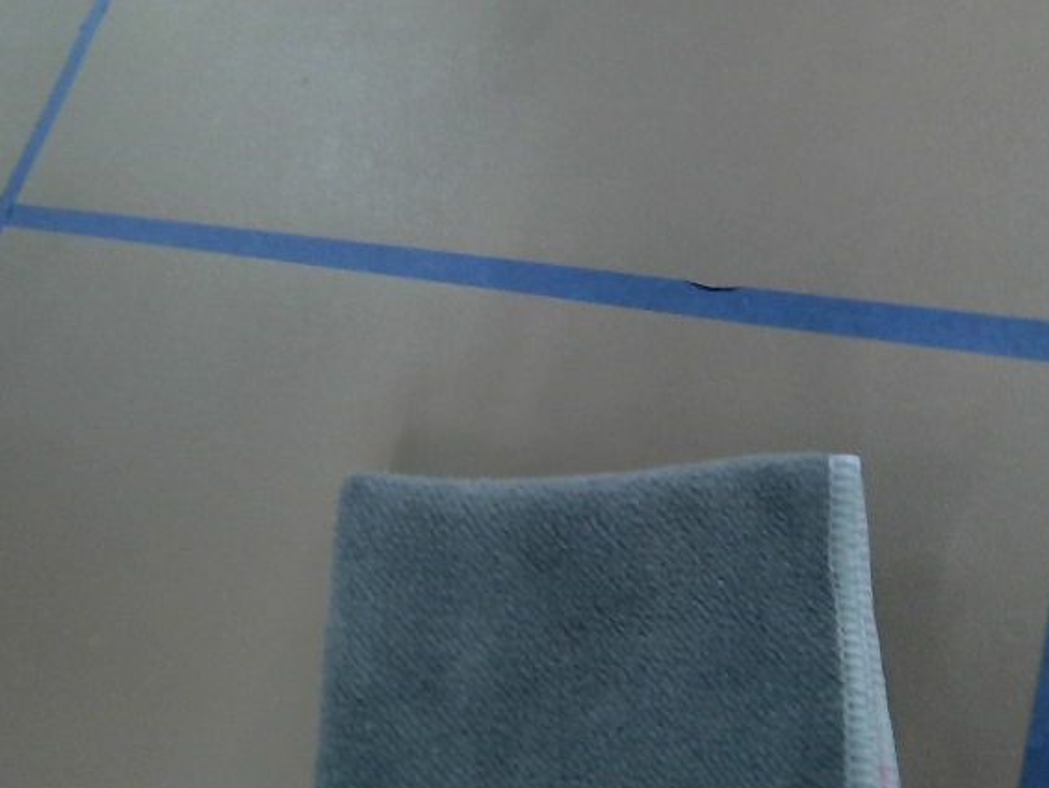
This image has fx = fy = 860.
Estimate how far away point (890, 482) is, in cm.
20.2
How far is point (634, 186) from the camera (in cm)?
25.2
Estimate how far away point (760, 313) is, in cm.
22.6
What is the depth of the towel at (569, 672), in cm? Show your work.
Real span ≈ 13.2 cm
Endpoints: (325, 672), (880, 672)
Span in the image = 880 - 325 = 555 px
Distance from the camera = focal length × real span / span in the image = 860 × 13.2 / 555 = 20.5 cm
